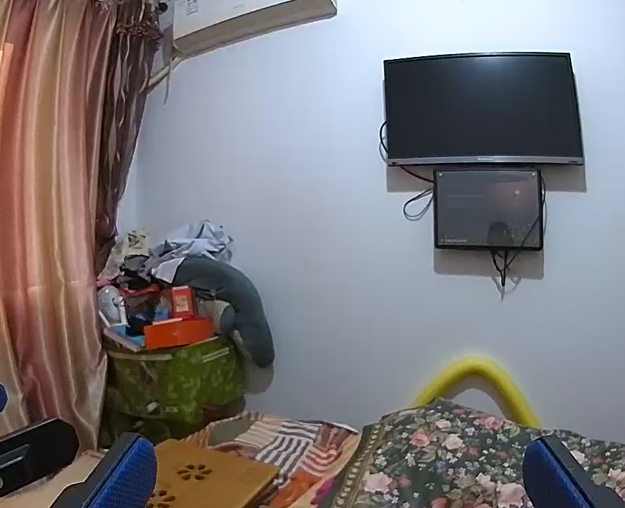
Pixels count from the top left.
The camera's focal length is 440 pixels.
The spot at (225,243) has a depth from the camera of 194.7 centimeters.
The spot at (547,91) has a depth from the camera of 136.9 centimeters.
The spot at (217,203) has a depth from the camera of 205.0 centimeters.
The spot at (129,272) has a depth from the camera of 197.4 centimeters.
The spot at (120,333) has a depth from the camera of 164.6 centimeters.
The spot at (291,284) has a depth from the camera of 188.7 centimeters.
